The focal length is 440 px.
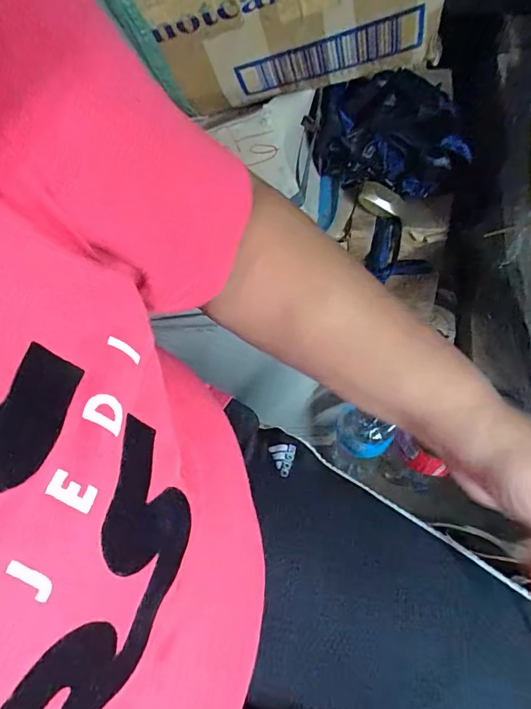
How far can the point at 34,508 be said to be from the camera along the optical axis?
117mm

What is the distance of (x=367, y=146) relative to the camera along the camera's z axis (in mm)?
486

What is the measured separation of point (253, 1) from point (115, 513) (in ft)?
1.21

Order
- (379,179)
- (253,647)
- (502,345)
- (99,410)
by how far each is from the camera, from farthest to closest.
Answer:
(502,345) → (379,179) → (253,647) → (99,410)

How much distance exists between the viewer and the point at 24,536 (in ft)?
0.37

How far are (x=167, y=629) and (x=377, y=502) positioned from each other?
195 mm

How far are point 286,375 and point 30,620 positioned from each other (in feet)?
1.75

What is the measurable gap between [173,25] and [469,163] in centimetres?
32.8

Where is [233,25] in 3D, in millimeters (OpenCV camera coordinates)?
(-25, -256, 346)

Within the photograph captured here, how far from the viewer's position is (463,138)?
46.4 cm

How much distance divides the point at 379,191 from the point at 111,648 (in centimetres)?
48.8

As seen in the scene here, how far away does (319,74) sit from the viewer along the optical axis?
39.5 cm

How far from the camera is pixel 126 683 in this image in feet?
0.49

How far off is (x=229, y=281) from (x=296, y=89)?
0.26 metres

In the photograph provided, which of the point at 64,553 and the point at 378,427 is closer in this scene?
the point at 64,553

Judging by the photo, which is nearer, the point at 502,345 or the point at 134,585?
the point at 134,585

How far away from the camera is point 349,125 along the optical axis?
18.57 inches

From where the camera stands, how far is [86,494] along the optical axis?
4.96 inches

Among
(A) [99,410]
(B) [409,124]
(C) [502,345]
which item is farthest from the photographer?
(C) [502,345]

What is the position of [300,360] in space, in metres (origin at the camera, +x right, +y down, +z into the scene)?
(0.022, 0.004, 0.282)

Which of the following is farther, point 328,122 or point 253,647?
point 328,122

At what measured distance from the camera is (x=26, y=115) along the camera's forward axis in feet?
0.59

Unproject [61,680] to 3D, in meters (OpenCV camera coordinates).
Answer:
(-0.056, 0.089, 0.122)
